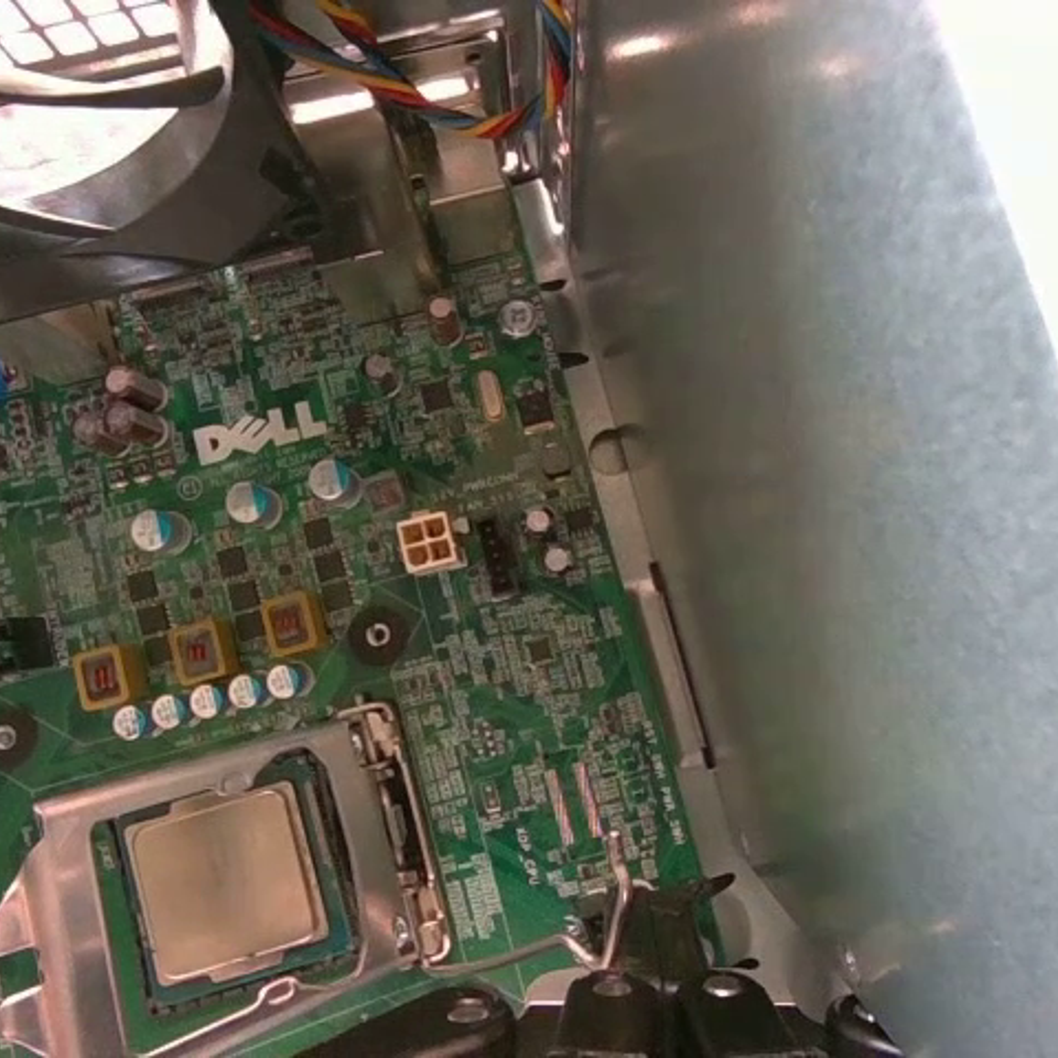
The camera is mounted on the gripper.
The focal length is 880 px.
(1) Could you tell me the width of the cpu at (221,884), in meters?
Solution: Somewhere near 0.033 m.
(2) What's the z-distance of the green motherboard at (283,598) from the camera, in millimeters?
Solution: 167 mm.
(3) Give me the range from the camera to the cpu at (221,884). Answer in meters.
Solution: 0.162 m or so.
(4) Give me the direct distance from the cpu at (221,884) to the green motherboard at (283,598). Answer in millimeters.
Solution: The distance is about 55 mm.
